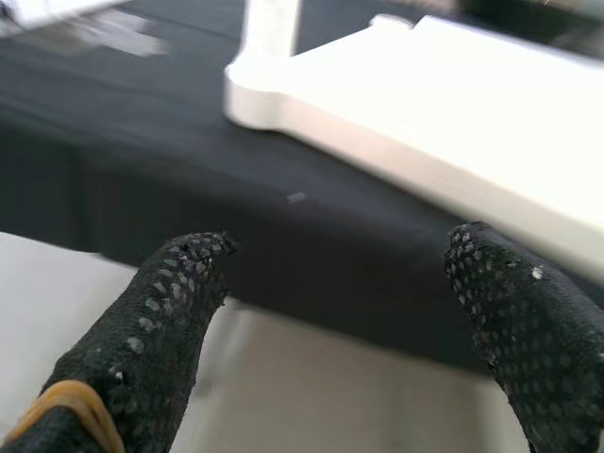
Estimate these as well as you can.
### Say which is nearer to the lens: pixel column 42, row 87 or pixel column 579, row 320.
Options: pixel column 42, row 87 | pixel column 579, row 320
pixel column 579, row 320

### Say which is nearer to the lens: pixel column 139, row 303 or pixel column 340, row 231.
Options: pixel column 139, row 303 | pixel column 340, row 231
pixel column 139, row 303

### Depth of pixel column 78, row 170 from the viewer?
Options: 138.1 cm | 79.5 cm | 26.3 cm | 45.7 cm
26.3 cm

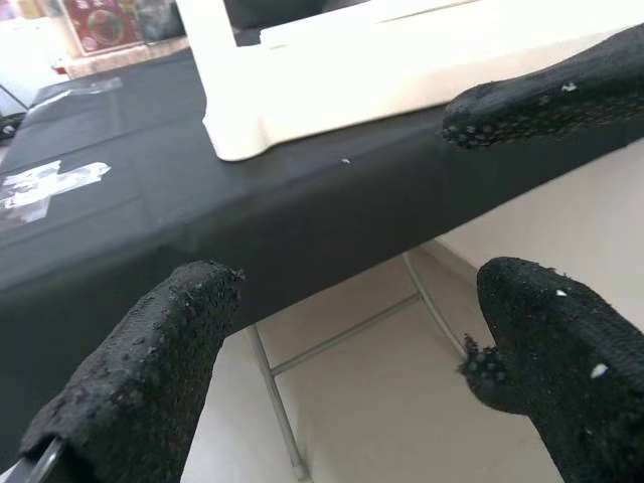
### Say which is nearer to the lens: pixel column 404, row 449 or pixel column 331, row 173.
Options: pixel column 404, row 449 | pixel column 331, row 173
pixel column 331, row 173

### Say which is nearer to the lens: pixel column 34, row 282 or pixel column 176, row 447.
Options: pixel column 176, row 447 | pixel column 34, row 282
pixel column 176, row 447

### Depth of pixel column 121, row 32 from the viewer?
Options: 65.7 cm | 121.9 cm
121.9 cm

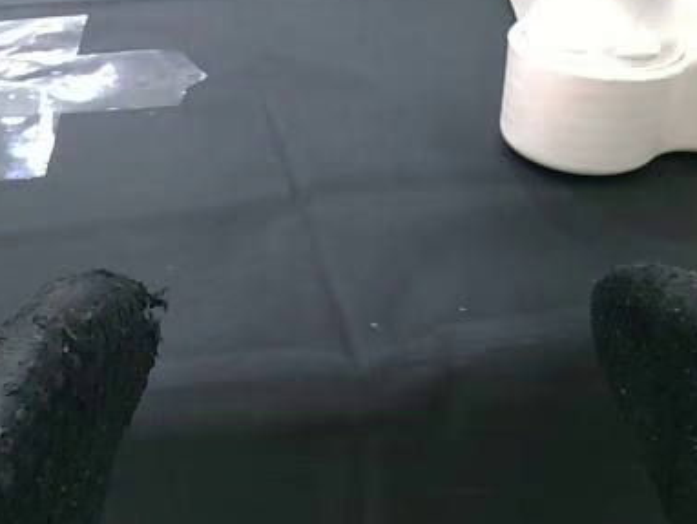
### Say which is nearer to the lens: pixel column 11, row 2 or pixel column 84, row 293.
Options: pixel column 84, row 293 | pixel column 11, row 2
pixel column 84, row 293

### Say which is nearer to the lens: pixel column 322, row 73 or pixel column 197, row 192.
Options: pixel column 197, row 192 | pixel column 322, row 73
pixel column 197, row 192

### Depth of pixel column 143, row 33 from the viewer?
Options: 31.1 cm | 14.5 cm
31.1 cm

